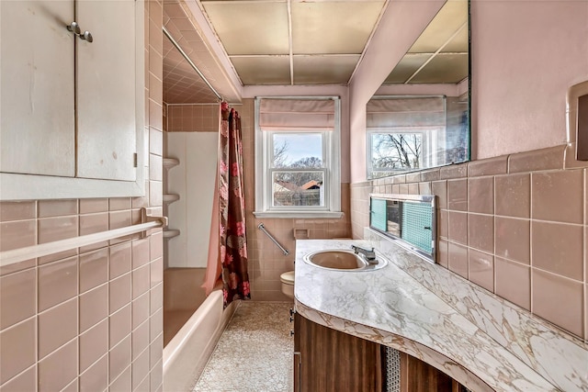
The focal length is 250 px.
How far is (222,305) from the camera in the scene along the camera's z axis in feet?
6.81

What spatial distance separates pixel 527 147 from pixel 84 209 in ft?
3.86

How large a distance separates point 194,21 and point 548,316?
197cm

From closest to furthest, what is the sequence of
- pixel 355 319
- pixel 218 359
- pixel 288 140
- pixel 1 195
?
pixel 1 195
pixel 355 319
pixel 218 359
pixel 288 140

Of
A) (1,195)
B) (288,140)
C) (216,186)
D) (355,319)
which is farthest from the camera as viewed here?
(288,140)

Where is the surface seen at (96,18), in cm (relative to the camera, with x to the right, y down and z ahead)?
(-58, -52, 74)

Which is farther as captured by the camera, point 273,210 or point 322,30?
point 273,210

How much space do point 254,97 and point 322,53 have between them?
0.89 meters

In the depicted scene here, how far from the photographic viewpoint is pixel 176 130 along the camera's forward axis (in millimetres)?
2703

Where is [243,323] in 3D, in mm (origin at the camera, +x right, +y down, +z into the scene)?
(-454, 1137, 2246)

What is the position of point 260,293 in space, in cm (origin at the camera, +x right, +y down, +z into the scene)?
(-35, 102, 265)

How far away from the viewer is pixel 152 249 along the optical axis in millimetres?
1044

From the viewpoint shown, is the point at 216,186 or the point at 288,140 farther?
the point at 288,140

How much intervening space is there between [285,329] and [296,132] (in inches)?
74.4

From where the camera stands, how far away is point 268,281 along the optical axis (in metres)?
2.64

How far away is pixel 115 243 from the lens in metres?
0.82

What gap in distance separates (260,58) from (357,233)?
1.76 meters

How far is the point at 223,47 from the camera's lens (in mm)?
1993

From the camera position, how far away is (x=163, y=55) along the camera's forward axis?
1.78 m

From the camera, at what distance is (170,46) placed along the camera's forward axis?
5.51 ft

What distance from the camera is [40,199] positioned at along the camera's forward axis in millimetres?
580

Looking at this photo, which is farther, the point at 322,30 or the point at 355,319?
the point at 322,30

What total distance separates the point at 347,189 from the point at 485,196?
1936 millimetres
